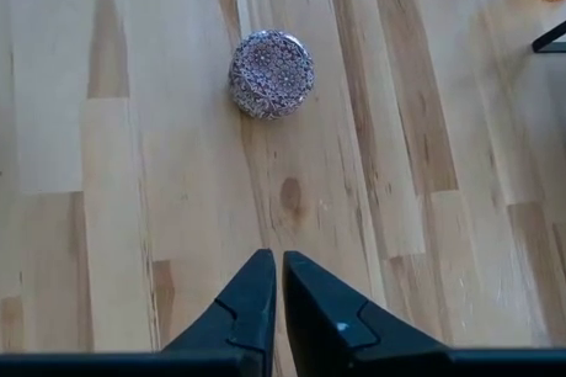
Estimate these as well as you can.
Is the round holder at x=272, y=74's width bigger than 3 centimeters? True or false?
true
I'd like the distance from the camera to the round holder at x=272, y=74. (Unit: cm) Digits only.
29.0
